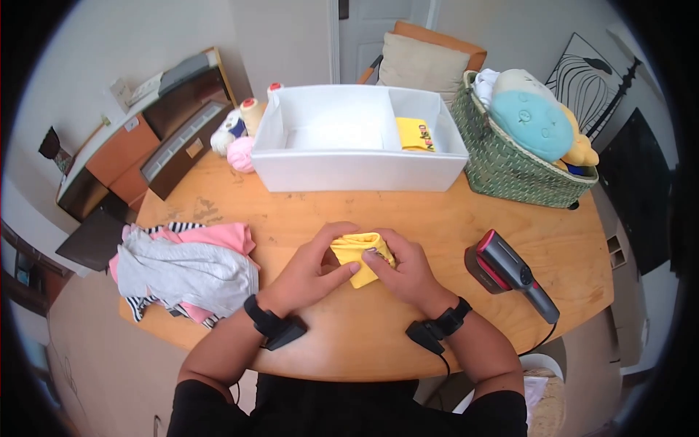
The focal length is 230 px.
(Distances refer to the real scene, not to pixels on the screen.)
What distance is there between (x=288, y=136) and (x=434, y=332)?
19.96 inches

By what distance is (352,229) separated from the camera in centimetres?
30.7

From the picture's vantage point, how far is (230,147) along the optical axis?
1.331 ft

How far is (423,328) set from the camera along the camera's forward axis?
29.9 centimetres

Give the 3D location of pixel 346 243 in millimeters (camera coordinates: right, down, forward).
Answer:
(3, 31, 299)

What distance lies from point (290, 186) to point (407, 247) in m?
0.25

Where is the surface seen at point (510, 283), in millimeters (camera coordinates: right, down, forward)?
(285, 108, 296)

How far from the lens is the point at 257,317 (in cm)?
26.8

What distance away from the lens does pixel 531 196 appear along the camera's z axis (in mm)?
393

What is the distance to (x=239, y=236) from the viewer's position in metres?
0.35

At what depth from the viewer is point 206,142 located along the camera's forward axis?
1.531 ft

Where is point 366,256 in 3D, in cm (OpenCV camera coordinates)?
(3.1, 5.0, 30.6)

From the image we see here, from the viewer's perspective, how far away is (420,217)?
1.374ft

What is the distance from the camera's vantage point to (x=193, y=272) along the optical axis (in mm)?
292

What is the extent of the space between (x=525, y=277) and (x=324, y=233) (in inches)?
13.54

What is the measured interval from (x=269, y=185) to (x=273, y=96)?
20.1 cm

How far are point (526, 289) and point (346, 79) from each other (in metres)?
1.57
